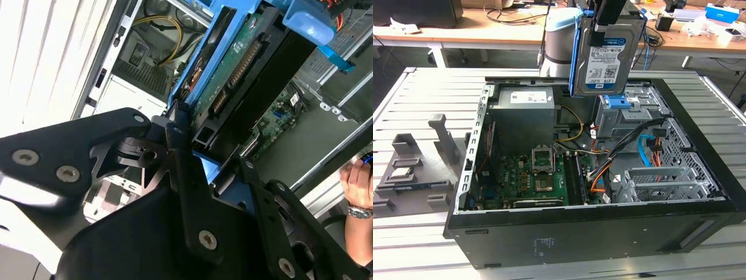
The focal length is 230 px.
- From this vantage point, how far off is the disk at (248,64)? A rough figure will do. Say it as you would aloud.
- eleven centimetres
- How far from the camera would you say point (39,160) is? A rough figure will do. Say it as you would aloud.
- seven centimetres
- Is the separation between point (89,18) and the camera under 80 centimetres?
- yes
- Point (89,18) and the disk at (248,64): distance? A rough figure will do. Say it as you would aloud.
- thirty-nine centimetres
